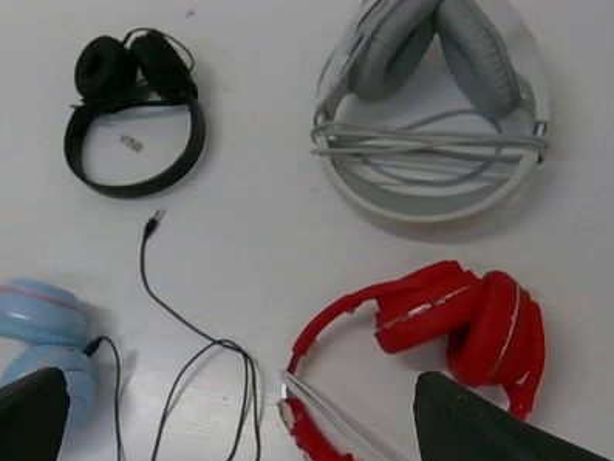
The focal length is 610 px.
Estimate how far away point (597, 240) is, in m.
0.497
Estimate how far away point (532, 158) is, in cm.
47.4
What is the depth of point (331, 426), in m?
0.490
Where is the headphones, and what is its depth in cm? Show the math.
Pixel: (410, 170)
Endpoints: (341, 43), (536, 163)
Size in pixels = √((536 - 341)² + (163 - 43)²) = 229 px
True size ≈ 18.8 cm
Distance = focal length · true size / size in pixels = 610 · 18.8 / 229 = 50.1 cm
